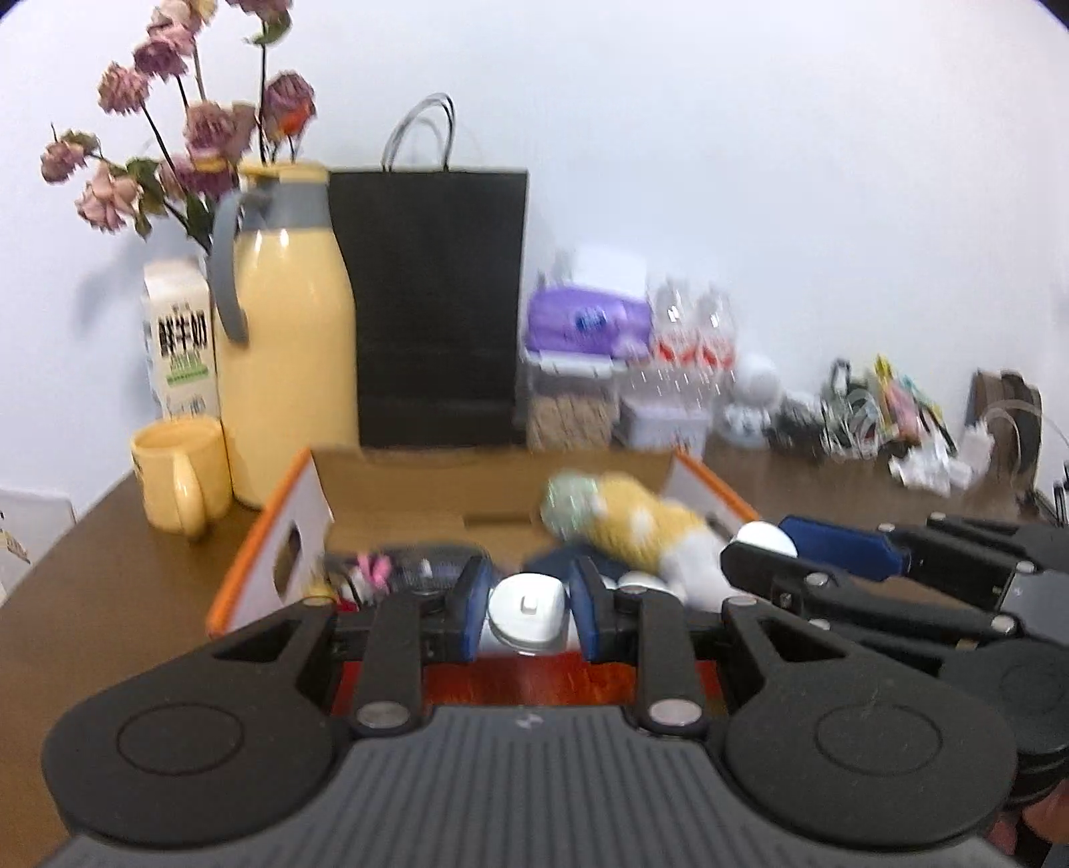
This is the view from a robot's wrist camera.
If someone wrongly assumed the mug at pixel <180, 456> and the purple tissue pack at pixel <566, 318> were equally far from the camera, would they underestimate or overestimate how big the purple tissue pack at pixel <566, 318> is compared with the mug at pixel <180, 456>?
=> Underestimate
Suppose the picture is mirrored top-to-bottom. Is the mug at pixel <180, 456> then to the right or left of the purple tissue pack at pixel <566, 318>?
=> Left
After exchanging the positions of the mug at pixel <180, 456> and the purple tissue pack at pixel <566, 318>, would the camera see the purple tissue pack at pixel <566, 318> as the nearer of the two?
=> Yes
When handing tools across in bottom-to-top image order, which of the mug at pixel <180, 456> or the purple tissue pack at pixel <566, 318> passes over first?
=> The mug
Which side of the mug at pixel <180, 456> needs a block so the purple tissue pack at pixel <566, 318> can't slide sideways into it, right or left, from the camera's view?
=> Right
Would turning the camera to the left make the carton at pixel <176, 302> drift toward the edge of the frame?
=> No
